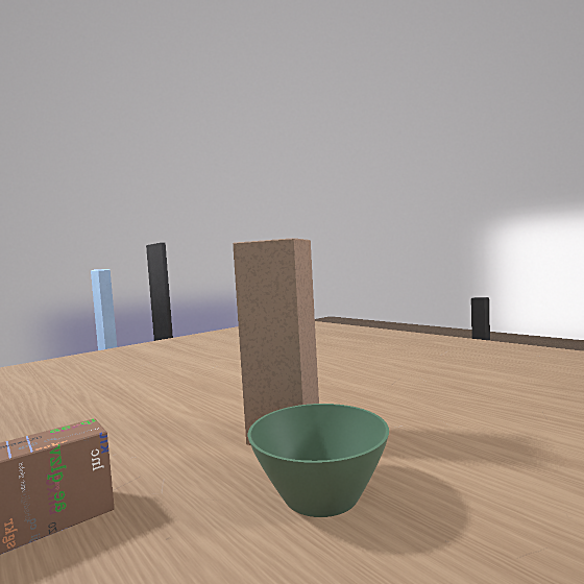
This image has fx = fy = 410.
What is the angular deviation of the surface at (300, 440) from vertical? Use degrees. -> 26
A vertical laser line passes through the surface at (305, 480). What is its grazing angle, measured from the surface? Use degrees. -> 23
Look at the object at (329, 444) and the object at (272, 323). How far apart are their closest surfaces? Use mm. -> 16
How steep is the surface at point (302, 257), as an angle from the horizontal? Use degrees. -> 90
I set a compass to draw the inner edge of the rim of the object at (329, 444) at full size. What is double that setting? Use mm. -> 85
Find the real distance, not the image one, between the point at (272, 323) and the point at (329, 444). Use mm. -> 99
